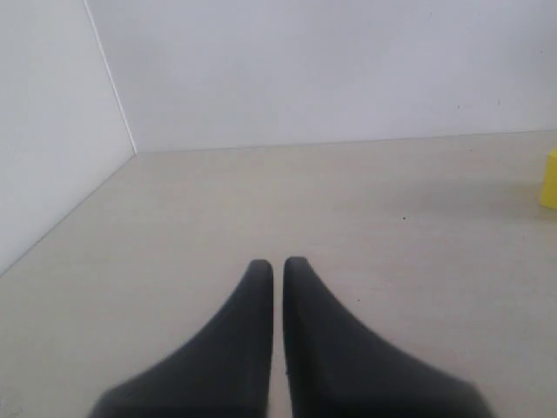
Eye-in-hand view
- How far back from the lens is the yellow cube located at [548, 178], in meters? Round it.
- 0.46 m.
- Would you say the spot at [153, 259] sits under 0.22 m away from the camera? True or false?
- False.
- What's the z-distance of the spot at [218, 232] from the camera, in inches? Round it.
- 20 in.
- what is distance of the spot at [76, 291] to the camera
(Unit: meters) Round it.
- 0.45 m.
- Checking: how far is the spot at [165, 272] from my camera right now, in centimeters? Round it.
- 46 cm.
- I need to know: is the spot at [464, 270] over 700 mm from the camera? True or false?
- False.
